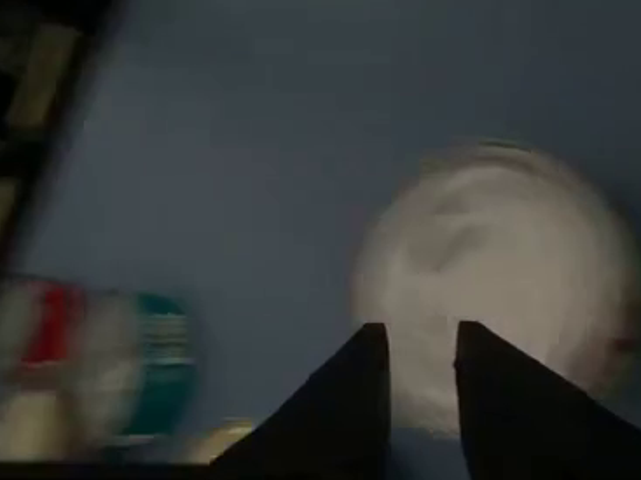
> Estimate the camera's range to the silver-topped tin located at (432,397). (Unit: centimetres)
Approximately 17.1 centimetres
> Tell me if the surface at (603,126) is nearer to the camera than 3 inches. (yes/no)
No
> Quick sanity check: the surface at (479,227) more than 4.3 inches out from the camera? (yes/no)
Yes
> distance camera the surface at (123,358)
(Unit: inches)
Approximately 12.1 inches
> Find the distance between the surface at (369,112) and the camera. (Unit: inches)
Approximately 10.3 inches
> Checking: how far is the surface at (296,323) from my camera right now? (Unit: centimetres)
Approximately 26.6 centimetres
